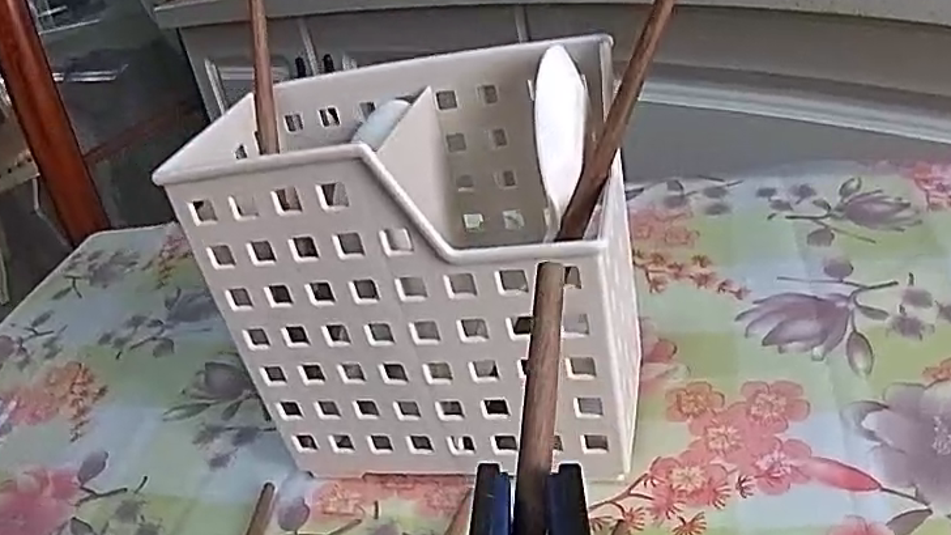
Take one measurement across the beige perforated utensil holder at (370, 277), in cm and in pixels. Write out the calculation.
Physical size ≈ 16.1 cm
Edge pixels: (377, 64), (417, 473)
Size in pixels = √((417 - 377)² + (473 - 64)²) = 411 px
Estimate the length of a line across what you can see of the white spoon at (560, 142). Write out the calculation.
Physical size ≈ 6.1 cm
Edge pixels: (560, 47), (560, 220)
Size in pixels = 220 - 47 = 173 px
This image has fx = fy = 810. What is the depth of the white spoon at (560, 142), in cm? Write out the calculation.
Depth = focal length × physical size / size in pixels = 810 × 6.1 / 173 = 28.6 cm
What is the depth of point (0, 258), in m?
2.297
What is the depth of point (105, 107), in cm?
136.0
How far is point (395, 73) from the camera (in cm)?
30.3
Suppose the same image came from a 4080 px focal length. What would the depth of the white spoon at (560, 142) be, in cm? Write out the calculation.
Depth = focal length × physical size / size in pixels = 4080 × 6.1 / 173 = 143.9 cm
